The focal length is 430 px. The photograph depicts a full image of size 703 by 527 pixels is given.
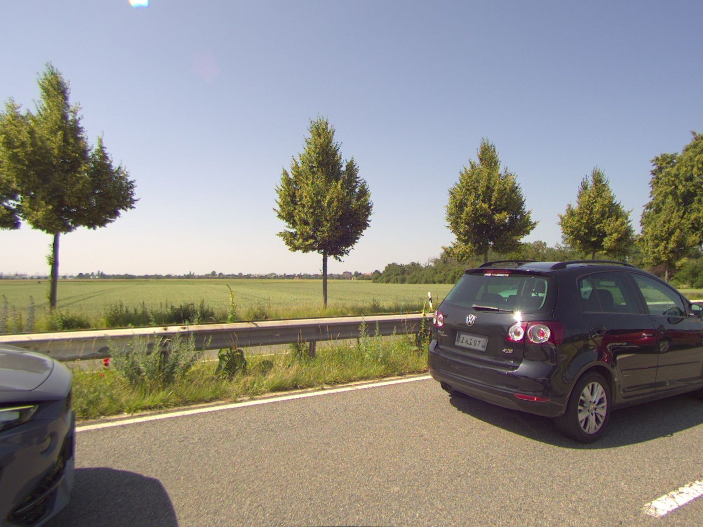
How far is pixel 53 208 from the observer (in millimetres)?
16303

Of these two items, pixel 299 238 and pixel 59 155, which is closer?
pixel 59 155

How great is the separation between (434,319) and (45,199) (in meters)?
16.5

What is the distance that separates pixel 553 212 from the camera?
120 feet

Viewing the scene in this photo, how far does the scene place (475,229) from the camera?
2901 centimetres

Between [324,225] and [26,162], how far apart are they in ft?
38.8

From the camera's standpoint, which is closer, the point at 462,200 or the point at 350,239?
the point at 350,239

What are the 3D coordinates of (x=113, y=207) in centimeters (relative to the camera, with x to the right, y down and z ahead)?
(-981, -221, 1776)

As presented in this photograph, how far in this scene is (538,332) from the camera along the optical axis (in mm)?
3802

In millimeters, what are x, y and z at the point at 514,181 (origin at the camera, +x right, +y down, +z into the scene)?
(10814, -5200, 28707)

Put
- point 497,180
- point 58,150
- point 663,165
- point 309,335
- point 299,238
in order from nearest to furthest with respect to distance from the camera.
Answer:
point 309,335 < point 58,150 < point 299,238 < point 497,180 < point 663,165

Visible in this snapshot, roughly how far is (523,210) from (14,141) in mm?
27097

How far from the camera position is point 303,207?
21.3m

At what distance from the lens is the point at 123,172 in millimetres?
17944

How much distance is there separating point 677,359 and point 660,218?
46.5 metres

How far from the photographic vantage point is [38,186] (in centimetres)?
1574

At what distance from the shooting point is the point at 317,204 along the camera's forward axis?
843 inches

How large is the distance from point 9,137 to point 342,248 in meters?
14.4

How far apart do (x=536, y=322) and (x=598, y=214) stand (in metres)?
35.5

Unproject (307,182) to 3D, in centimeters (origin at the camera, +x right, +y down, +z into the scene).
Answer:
(-215, -383, 2120)

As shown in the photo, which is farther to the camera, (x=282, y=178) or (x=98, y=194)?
(x=282, y=178)

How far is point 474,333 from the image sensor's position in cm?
414

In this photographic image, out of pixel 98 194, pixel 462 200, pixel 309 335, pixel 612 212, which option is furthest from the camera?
pixel 612 212
